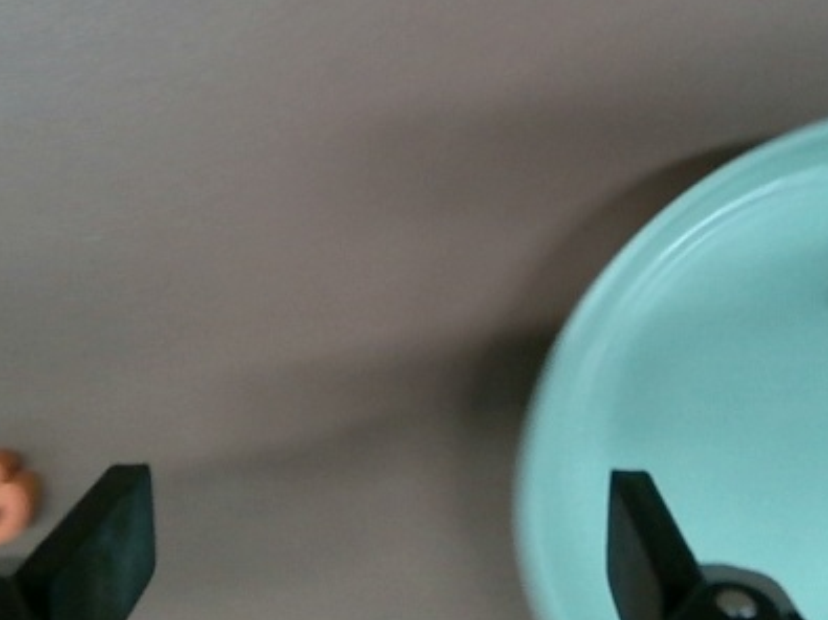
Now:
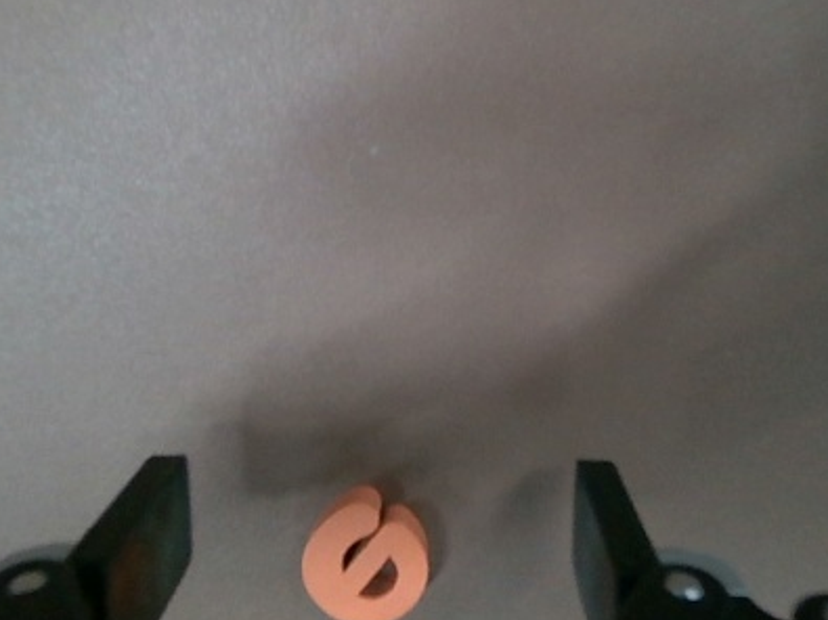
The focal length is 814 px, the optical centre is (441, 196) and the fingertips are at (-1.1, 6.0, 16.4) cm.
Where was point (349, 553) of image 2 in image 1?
out of view
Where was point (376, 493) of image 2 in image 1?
[7, 460]
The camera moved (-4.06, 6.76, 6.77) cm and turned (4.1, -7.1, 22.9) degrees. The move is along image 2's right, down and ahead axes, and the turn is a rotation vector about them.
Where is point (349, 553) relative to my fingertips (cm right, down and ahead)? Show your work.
Same point in image 1: out of view, so can't triangulate
Depth by eye ≈ 16.9 cm
Right of the camera = (x − centre x) × depth / focal length = (349 − 441) × 16.9 / 814 = -1.9 cm
Down from the camera = (y − centre y) × depth / focal length = (553 − 196) × 16.9 / 814 = 7.4 cm
From the fingertips = (right, down, depth) − fingertips = (-1.9, 7.4, 16.9) − (-1.1, 6.0, 16.4) = (-0.8, 1.4, 0.5) cm
Would closing now pinch that exact spot? maybe
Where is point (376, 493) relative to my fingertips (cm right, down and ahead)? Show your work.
Same point in image 1: (7, 460)
Lens distortion: small
Corrected for the turn = (7, 460) rotated by (-4.1, 7.1, -22.9) degrees = (258, 638)
Shift in y = 638 − 493 = 145 px
Pixels from centre = 638 − 196 = 442 px
Depth = (focal length × move down − pixels from centre × move ahead) / shift = (814 × 6.76 − 442 × 6.77) / 145 = (5502.64 − 2992.34) / 145 = 2510.3 / 145 = 17.3 cm
Right of the camera = (x − centre x) × depth / focal length = (376 − 441) × 17.3 / 814 = -1.4 cm
Down from the camera = (y − centre y) × depth / focal length = (493 − 196) × 17.3 / 814 = 6.3 cm
From the fingertips = (right, down, depth) − fingertips = (-1.4, 6.3, 17.3) − (-1.1, 6.0, 16.4) = (-0.3, 0.3, 0.9) cm
Would closing now pinch that exact spot? maybe
